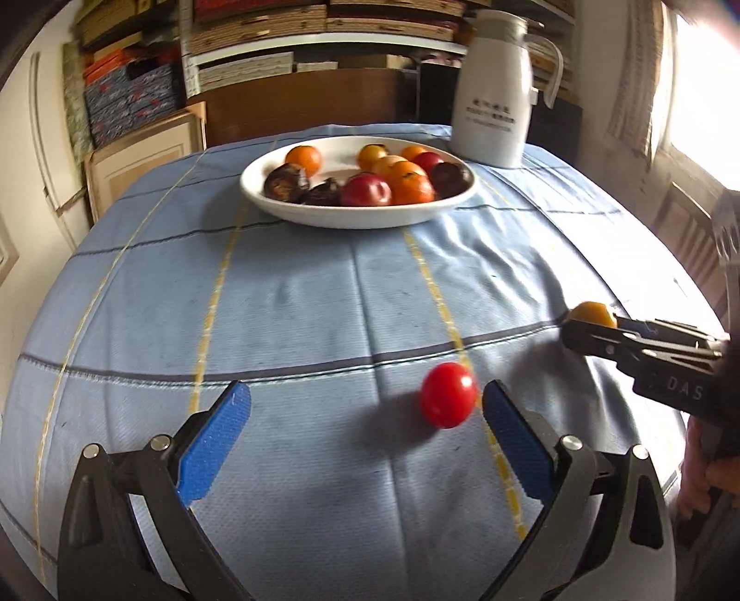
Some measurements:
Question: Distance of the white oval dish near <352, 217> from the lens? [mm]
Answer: 204 mm.

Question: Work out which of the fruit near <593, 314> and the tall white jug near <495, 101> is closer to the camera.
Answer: The fruit.

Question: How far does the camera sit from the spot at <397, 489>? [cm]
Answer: 10.9 cm.

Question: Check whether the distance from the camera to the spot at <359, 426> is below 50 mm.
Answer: Nope.

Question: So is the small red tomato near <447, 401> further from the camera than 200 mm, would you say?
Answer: Nope.

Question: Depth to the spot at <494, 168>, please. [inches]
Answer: 15.9 in.

